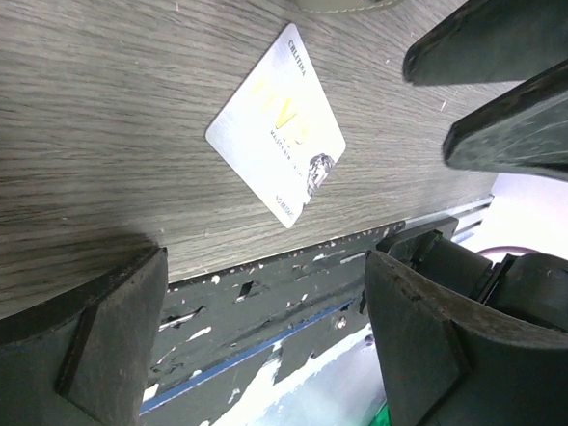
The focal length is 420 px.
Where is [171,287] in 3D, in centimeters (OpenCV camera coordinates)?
(-4.4, 2.9, 16.3)

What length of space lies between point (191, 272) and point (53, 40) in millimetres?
100

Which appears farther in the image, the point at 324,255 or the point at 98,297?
the point at 324,255

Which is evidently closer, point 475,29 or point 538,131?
point 538,131

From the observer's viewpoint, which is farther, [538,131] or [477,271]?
[477,271]

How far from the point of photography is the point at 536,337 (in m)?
0.071

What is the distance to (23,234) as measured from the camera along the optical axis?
0.107 m

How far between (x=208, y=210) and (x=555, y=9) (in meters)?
0.134

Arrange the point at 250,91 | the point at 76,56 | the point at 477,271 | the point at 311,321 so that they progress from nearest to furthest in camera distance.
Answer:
the point at 76,56 → the point at 250,91 → the point at 311,321 → the point at 477,271

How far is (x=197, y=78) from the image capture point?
0.128m

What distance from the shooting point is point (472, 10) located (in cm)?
13.0

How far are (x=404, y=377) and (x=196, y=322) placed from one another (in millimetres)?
106

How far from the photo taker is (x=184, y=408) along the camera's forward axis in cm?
20.5

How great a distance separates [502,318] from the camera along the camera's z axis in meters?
0.086

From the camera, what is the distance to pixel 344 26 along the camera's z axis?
0.572 feet

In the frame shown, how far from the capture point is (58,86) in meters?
0.098

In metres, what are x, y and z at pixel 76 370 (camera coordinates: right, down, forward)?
(-0.041, 0.031, 0.080)

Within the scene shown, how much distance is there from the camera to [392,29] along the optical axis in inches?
8.09

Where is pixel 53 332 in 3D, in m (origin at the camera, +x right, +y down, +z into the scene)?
(-0.041, 0.021, 0.073)

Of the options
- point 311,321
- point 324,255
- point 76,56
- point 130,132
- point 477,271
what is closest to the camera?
point 76,56

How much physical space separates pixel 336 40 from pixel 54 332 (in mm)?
152

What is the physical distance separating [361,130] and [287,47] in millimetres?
85

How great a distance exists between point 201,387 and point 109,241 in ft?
0.372
